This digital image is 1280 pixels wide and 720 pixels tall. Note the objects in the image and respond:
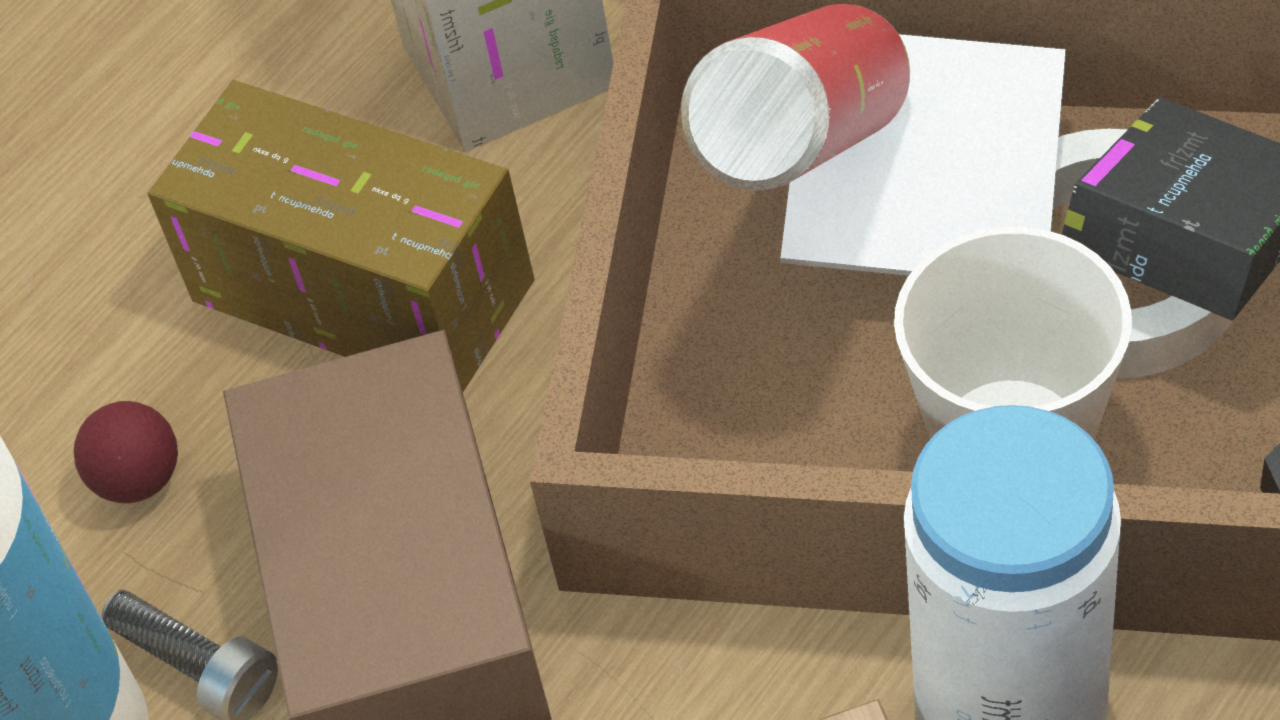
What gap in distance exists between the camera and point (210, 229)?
40.04 inches

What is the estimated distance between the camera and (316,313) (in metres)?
1.031

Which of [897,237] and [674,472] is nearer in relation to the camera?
[674,472]

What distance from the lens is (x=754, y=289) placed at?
41.06 inches

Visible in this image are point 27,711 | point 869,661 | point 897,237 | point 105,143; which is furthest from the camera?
point 105,143

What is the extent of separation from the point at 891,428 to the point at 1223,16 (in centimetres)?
21.2

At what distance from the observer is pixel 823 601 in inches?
37.49

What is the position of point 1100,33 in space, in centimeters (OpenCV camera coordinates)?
(18.5, -13.1, 104.3)

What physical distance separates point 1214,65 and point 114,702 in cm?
49.9

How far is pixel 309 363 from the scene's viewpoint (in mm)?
1050

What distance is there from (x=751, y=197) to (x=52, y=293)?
0.967 feet

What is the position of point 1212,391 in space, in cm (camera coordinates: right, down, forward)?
(21.8, 1.2, 99.0)

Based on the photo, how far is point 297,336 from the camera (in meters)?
1.055

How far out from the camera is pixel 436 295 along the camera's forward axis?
3.221 feet

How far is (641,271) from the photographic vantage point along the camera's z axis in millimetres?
1033

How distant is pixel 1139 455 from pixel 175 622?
0.366 meters

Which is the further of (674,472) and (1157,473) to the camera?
(1157,473)
